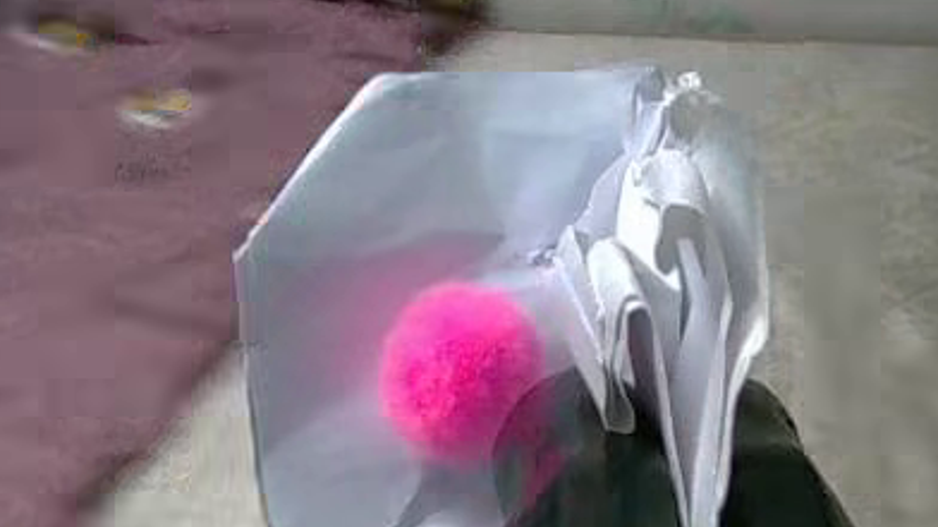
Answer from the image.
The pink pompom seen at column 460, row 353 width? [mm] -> About 17 mm, judging by the image.
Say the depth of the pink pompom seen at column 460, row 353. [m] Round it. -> 0.11 m.
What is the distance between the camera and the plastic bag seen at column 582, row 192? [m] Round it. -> I'd say 0.11 m.
